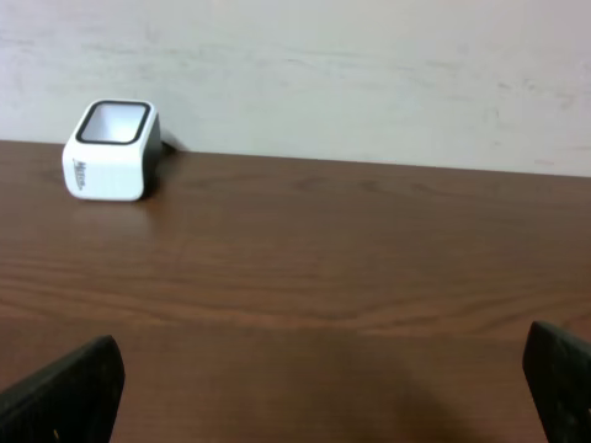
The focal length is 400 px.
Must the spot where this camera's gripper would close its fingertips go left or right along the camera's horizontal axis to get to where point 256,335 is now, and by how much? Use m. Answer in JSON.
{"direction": "left", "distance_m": 0.034}

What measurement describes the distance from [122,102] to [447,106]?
44.4 cm

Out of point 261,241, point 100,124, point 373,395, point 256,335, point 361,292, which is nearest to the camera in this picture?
point 373,395

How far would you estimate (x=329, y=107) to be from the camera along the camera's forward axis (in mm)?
576

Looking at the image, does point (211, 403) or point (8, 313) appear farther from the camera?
point (8, 313)

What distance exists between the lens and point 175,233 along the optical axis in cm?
42.9

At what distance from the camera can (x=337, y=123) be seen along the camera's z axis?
58.7cm

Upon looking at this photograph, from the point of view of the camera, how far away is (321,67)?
54.7 cm

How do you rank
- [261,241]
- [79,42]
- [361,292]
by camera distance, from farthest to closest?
[79,42] > [261,241] > [361,292]

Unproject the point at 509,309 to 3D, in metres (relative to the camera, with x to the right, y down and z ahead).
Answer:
(0.192, 0.079, 0.348)

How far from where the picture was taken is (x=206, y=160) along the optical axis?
591mm

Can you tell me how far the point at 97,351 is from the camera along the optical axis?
8.8 cm

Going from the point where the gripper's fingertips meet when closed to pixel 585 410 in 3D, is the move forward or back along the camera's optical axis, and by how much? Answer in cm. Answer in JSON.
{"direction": "back", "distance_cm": 1.8}

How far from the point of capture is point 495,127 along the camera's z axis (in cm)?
58.1

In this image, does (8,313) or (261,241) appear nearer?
(8,313)

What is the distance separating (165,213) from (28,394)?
16.00 inches

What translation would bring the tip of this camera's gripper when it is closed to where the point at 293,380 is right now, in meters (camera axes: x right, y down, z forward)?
(-0.005, 0.077, 0.186)

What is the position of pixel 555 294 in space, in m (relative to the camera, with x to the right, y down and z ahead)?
(0.249, 0.070, 0.368)

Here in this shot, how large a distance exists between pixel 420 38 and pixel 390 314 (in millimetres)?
384

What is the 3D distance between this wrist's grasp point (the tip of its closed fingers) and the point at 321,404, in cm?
19.2

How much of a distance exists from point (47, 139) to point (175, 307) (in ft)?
1.430

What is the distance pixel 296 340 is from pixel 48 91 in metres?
0.520

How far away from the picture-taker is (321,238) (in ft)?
1.423

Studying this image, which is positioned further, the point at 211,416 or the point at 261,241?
the point at 261,241

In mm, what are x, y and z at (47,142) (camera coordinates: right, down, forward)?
(-374, -120, 617)

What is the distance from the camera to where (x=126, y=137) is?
1.565ft

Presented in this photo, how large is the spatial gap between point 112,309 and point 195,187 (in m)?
0.220
